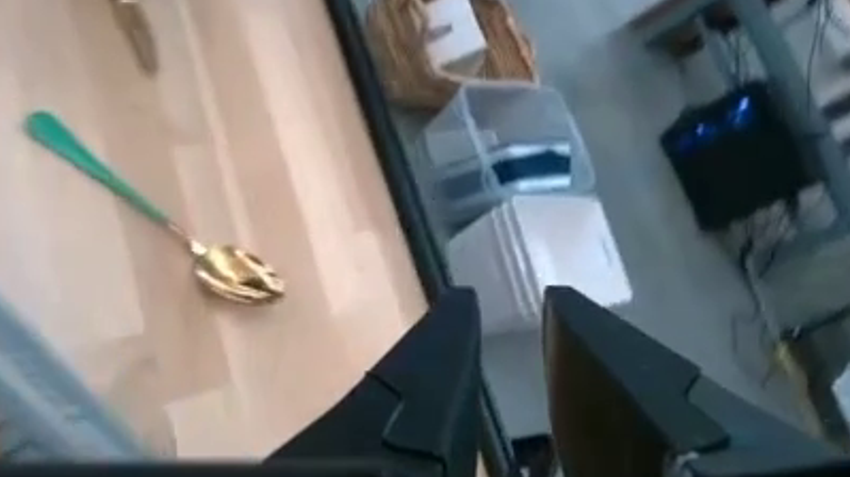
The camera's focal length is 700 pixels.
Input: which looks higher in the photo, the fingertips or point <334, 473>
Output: The fingertips are higher in the photo.
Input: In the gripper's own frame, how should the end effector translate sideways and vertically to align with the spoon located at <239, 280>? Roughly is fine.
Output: Move 16 cm left and 17 cm down.
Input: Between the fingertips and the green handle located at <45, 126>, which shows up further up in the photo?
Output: In the photo, the green handle located at <45, 126> appears further up.
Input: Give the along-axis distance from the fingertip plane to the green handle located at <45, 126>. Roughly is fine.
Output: The green handle located at <45, 126>: 35 cm.
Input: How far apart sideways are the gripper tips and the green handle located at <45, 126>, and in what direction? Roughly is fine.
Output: My estimate is 28 cm left.
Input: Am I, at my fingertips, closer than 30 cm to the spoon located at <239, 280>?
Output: no
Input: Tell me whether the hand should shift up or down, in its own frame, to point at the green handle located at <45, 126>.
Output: Go down.
